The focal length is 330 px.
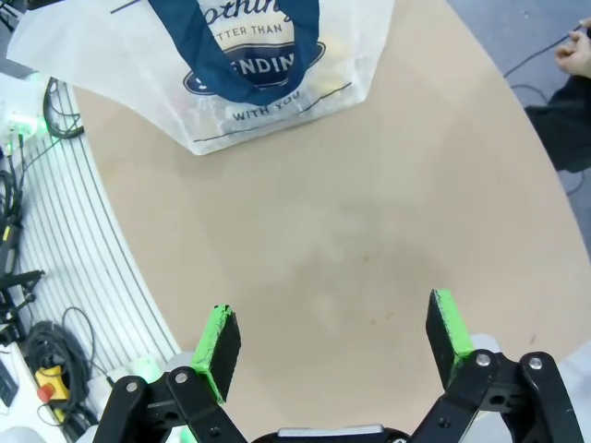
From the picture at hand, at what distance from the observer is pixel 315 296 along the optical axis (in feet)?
1.355

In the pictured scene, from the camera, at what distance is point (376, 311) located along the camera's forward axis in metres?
0.403

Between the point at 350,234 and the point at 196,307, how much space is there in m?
0.229

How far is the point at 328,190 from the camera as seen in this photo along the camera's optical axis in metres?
0.410

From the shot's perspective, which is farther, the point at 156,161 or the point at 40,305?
the point at 40,305

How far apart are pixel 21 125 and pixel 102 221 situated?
0.363 meters

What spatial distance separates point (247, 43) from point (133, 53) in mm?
101

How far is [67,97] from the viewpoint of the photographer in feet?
2.059

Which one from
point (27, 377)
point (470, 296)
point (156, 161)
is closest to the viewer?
point (470, 296)

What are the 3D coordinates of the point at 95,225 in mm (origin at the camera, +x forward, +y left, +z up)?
(618, 425, 4)

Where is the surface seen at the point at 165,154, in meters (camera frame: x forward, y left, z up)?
(0.439, 0.184, 0.104)

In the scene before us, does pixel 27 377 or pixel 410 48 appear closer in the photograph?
pixel 410 48

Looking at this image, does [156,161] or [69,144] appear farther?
[69,144]

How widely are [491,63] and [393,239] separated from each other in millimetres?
297

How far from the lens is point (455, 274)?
38.9 centimetres

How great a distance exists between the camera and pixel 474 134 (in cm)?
38.4

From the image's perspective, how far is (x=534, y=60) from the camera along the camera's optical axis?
1142mm

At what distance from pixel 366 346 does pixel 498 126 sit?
1.126 ft

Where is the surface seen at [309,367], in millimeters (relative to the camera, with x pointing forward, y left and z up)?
(414, -18, -185)

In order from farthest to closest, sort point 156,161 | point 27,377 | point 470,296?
point 27,377, point 156,161, point 470,296

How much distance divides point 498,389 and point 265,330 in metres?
0.366

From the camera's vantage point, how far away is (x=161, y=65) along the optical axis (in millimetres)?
260

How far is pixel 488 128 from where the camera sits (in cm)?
38.1
